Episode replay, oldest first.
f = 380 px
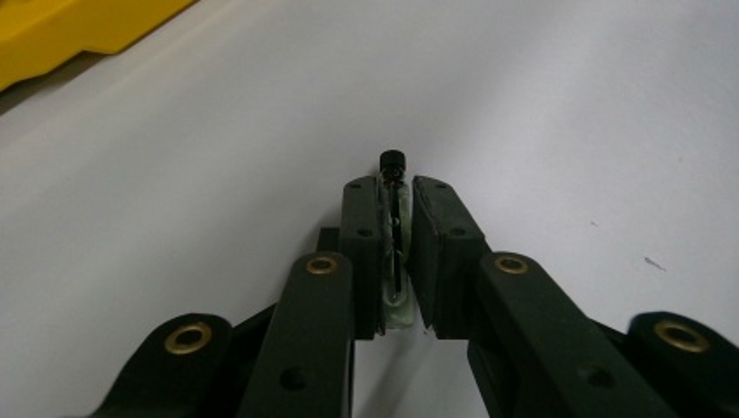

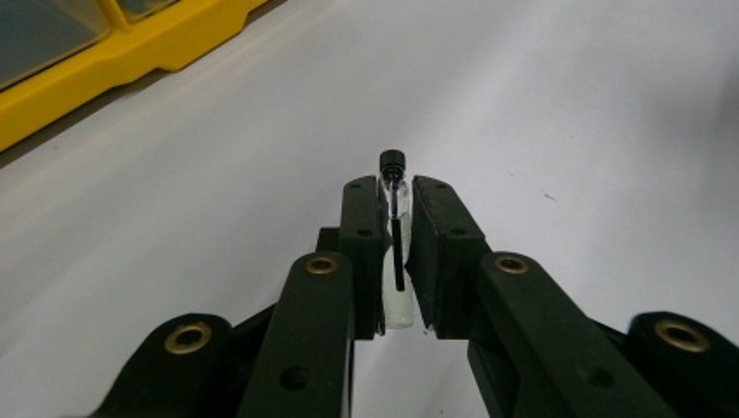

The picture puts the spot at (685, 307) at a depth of 0.142 meters.
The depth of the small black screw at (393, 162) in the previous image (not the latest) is 0.101 meters.
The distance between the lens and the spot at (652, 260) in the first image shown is 0.112 meters.
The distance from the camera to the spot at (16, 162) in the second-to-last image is 0.125 meters.
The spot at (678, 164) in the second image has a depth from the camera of 0.181 meters.
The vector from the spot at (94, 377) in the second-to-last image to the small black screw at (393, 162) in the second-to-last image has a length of 0.095 meters.
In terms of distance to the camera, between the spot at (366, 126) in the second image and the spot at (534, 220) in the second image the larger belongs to the spot at (366, 126) in the second image.
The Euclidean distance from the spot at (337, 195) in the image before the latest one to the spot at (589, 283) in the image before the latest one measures 0.079 meters.
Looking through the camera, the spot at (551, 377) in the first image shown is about 0.049 meters away.
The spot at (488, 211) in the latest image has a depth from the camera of 0.163 meters.
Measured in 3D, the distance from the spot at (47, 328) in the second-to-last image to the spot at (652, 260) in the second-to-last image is 0.173 meters.
